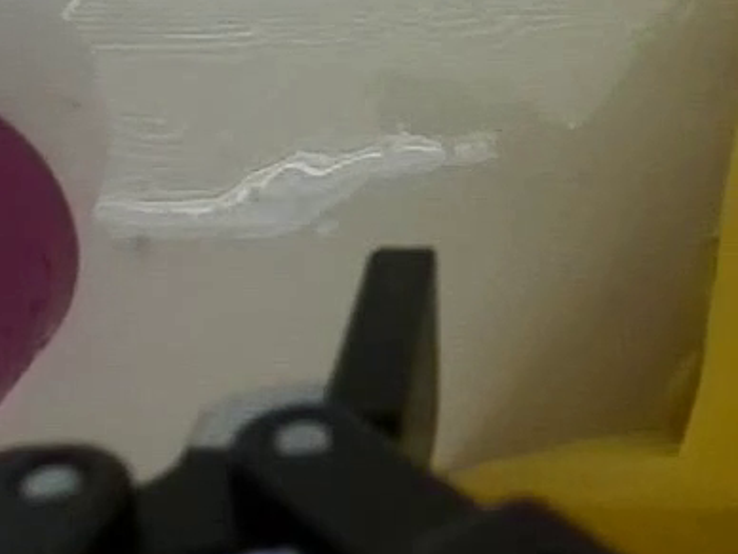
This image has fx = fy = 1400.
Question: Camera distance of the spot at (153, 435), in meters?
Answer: 0.327

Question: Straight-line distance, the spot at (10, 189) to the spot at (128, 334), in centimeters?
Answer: 4.6

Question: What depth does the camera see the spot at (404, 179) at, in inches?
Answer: 11.7

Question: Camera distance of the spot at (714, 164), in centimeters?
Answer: 29.6

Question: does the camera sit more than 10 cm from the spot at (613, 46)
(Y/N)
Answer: Y.

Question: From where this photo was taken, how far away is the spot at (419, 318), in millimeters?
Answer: 141

